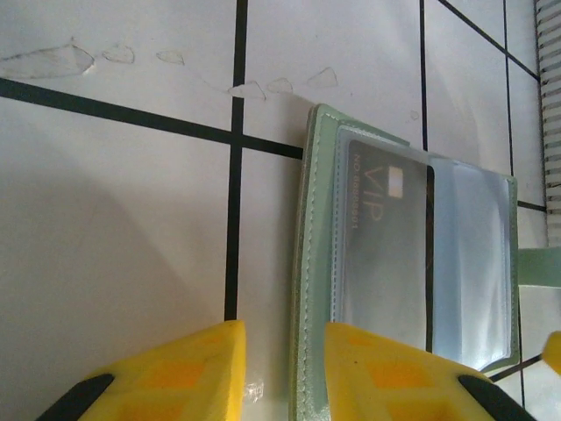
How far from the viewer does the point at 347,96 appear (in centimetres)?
13.2

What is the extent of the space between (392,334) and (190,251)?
0.255ft

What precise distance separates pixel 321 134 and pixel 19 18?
0.257ft

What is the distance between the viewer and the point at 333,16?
13.0cm

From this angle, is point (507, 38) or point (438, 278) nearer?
point (438, 278)

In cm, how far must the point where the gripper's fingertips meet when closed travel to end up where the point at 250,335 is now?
1.2

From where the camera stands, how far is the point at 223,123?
3.92 inches

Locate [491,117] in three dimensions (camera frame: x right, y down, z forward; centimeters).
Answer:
(12.8, -5.7, 20.6)

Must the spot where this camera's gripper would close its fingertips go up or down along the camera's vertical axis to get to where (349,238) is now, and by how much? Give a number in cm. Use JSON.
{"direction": "up", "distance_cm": 2.6}

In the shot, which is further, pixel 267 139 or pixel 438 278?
pixel 438 278

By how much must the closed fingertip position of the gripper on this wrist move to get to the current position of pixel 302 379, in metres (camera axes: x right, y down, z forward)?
(0.006, 0.014, 0.007)

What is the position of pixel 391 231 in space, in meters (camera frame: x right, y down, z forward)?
(0.040, 0.007, 0.125)

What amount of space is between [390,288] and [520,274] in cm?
11.8

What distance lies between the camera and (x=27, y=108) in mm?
72

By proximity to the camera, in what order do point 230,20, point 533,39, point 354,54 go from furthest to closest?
point 533,39 → point 354,54 → point 230,20

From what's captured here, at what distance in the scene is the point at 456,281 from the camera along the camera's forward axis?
0.151 metres

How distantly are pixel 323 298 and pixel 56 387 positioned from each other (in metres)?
0.070

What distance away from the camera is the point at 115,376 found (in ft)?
0.209

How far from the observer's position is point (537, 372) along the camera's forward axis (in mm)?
223

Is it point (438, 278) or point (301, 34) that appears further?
point (438, 278)

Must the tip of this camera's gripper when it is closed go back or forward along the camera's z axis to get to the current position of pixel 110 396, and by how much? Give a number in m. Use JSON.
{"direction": "back", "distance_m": 0.036}

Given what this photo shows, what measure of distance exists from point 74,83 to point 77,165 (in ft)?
0.061

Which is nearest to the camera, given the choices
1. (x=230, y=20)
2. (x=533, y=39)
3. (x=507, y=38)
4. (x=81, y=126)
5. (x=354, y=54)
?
(x=81, y=126)

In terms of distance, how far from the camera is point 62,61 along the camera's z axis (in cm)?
7.7

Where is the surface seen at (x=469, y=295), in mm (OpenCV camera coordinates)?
(87, 38, 157)

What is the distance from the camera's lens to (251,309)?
101 millimetres

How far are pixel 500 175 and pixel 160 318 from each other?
0.612 ft
